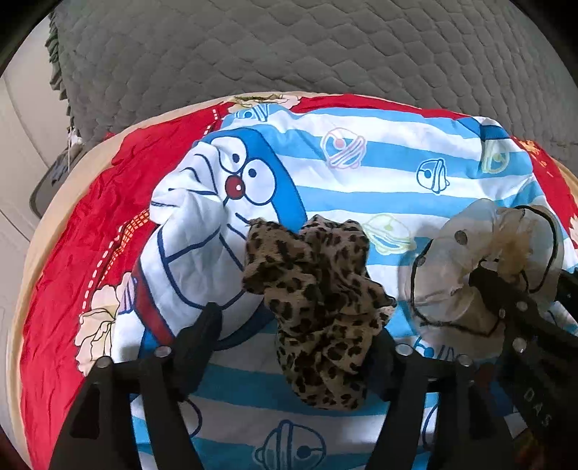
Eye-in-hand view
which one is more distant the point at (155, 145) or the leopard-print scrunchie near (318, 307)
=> The point at (155, 145).
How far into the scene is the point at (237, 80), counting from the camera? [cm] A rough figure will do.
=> 31 cm.
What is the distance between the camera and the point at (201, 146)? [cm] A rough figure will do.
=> 15 cm.
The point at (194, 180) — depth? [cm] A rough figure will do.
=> 13 cm.
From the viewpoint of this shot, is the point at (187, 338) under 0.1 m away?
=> Yep.
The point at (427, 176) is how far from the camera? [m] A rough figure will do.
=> 0.16 m.
